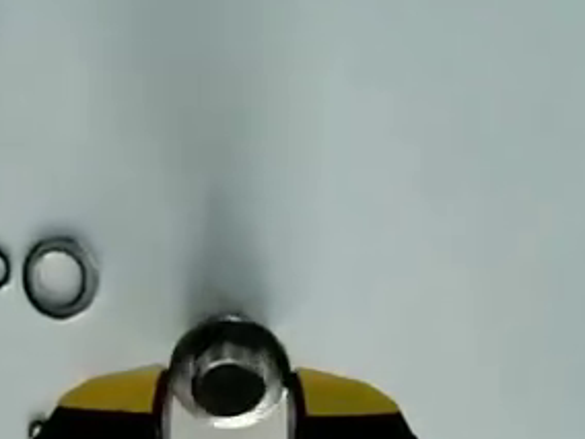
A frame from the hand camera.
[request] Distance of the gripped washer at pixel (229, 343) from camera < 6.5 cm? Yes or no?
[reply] No.
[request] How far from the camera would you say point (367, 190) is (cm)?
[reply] Approx. 18.3 cm.
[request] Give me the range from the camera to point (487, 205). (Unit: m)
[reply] Approx. 0.191 m.
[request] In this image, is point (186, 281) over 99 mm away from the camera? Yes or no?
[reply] Yes.
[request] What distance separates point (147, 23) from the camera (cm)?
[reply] Approx. 17.9 cm.
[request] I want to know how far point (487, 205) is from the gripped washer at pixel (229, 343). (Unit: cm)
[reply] Approx. 13.6 cm.
